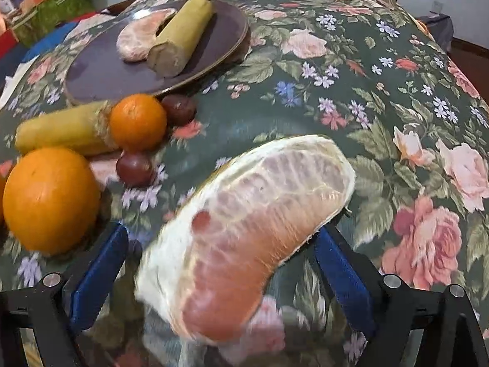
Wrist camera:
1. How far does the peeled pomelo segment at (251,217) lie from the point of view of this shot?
Approx. 10.1 centimeters.
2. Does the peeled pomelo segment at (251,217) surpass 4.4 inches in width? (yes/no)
No.
